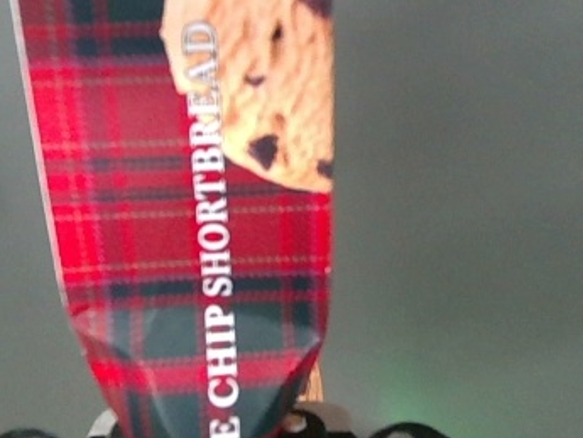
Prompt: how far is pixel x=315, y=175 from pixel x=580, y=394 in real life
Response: 495mm

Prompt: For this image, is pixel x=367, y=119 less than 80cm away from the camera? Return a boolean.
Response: true

